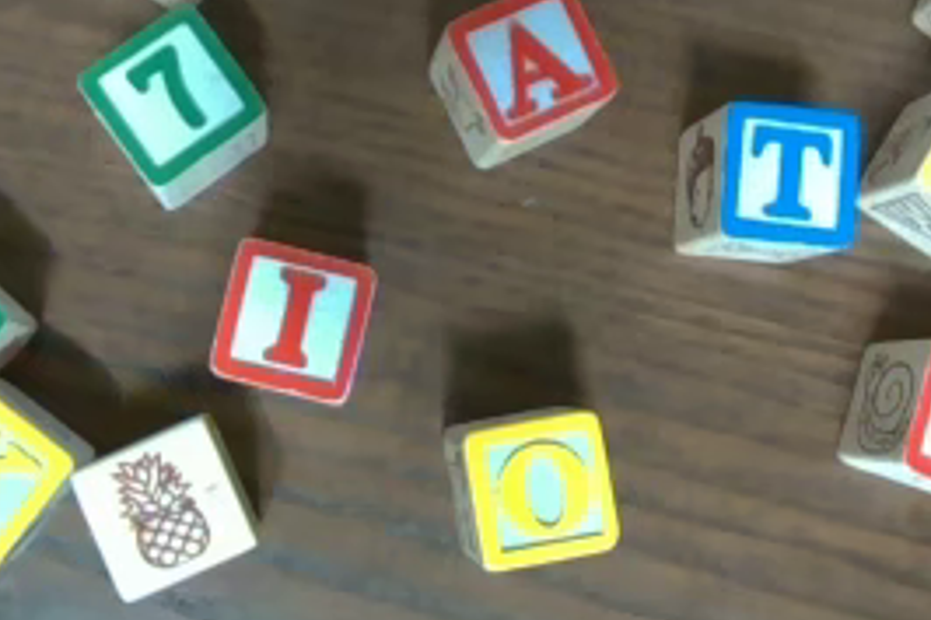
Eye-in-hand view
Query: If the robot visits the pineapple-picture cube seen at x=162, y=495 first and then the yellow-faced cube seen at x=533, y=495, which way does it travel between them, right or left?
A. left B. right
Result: B.
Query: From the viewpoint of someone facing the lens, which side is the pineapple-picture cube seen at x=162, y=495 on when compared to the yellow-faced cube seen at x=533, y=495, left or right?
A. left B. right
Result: B.
